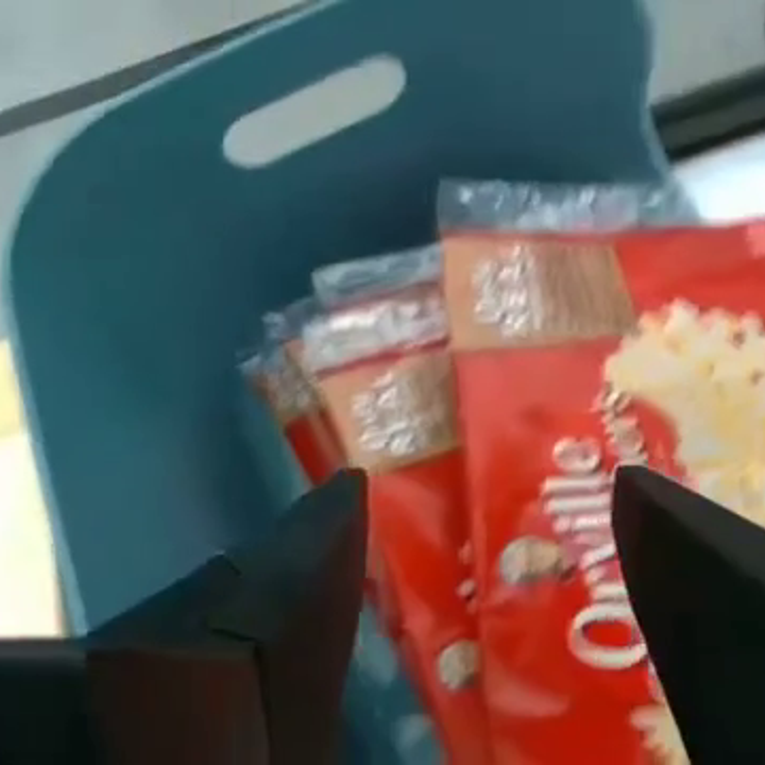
Q1. Determine if the top bag at (681, 404) is positioned left of the end effector. Return a boolean.
A1. false

Q2. What's the approach-axis offset to the top bag at (681, 404) from the fingertips? Report lengths in cm.
A2. 5.2

